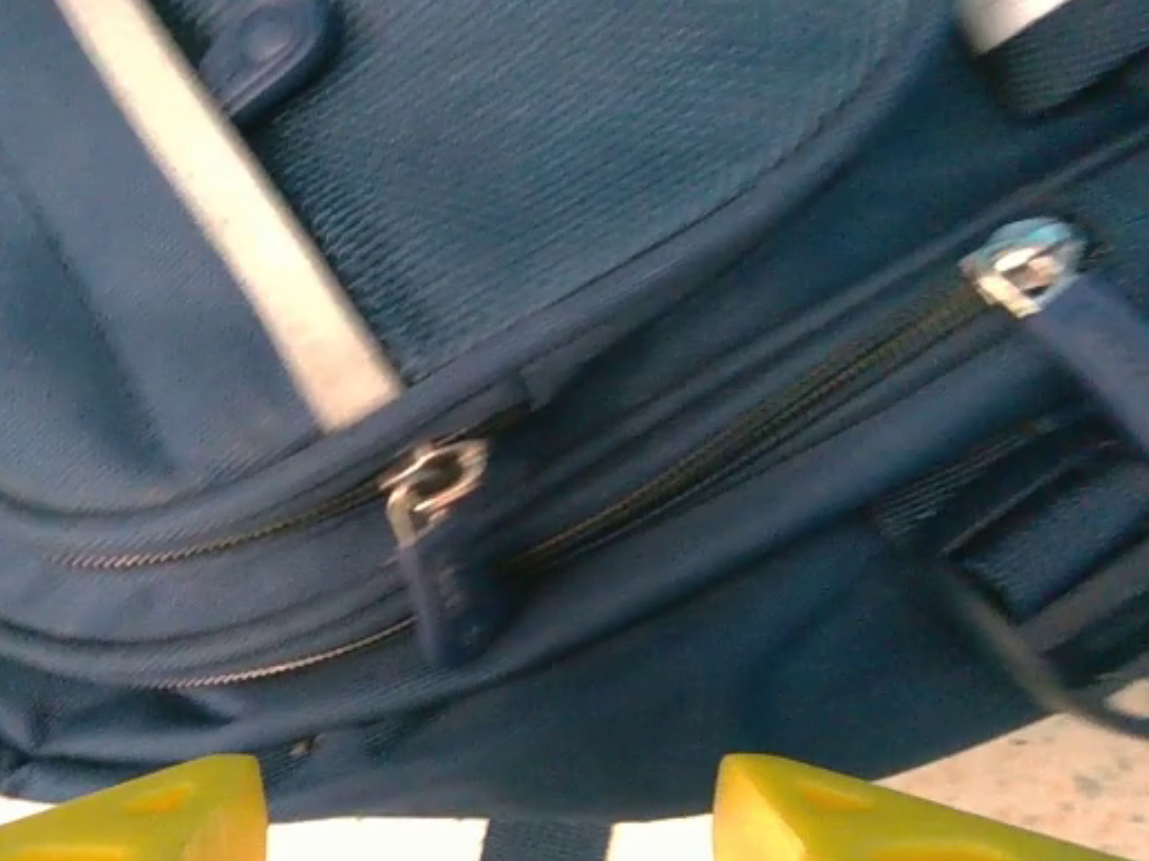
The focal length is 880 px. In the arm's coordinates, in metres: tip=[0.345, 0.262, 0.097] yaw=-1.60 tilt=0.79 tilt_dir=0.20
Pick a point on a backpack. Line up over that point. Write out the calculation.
Backpack: at (638, 365)
Going straight down, the gripper lands at: (547, 784)
Gap right in the picture: about 0.017 m
Gap up in the picture: about 0.056 m
Picture right, in the arm's axes = (cos(yaw), sin(yaw)) = (cos(-1.60), sin(-1.60)) = (-0.029, -1.000)
Picture up, in the arm's axes = (-sin(yaw), cos(yaw)) = (1.000, -0.029)
Move = gap right * picture right + gap up * picture up = 0.017 * (-0.029, -1.000) + 0.056 * (1.000, -0.029) = (0.056, -0.019) m
Goal = tip + move = (0.345, 0.262) + (0.056, -0.019) = (0.401, 0.243) m
Length of the move = sqrt(0.056^2 + (-0.019)^2) = 0.059 m
Lined up before the move (within 0.02 m)? 0.059 >= 0.02, so no
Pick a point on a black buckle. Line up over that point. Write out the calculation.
Black buckle: at (1100, 656)
Going straight down, the gripper lands at: (547, 784)
Gap right in the picture: about 0.073 m
Gap up in the picture: about 0.016 m
Picture right, in the arm's axes = (cos(yaw), sin(yaw)) = (cos(-1.60), sin(-1.60)) = (-0.029, -1.000)
Picture up, in the arm's axes = (-sin(yaw), cos(yaw)) = (1.000, -0.029)
Move = gap right * picture right + gap up * picture up = 0.073 * (-0.029, -1.000) + 0.016 * (1.000, -0.029) = (0.014, -0.073) m
Goal = tip + move = (0.345, 0.262) + (0.014, -0.073) = (0.359, 0.189) m
Length of the move = sqrt(0.014^2 + (-0.073)^2) = 0.074 m
Lined up before the move (within 0.02 m)? 0.074 >= 0.02, so no
